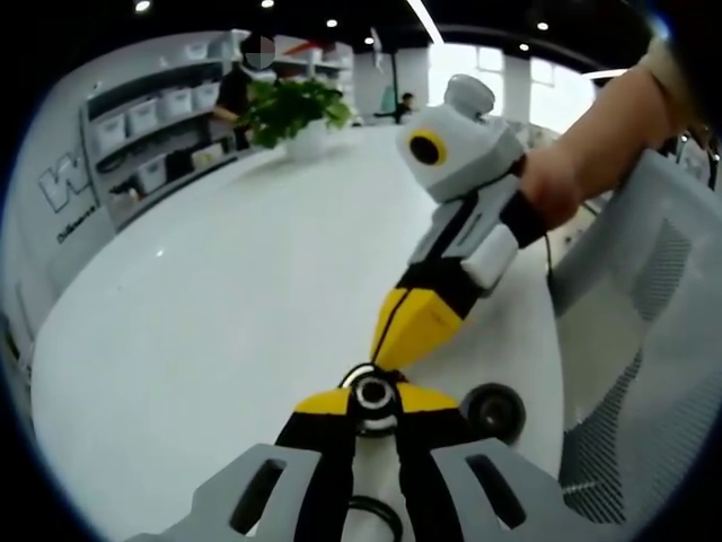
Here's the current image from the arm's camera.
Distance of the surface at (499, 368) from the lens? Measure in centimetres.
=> 14.0
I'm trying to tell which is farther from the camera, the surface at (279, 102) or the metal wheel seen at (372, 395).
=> surface at (279, 102)
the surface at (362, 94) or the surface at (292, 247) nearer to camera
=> surface at (292, 247)
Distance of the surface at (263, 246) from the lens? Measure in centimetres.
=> 28.2
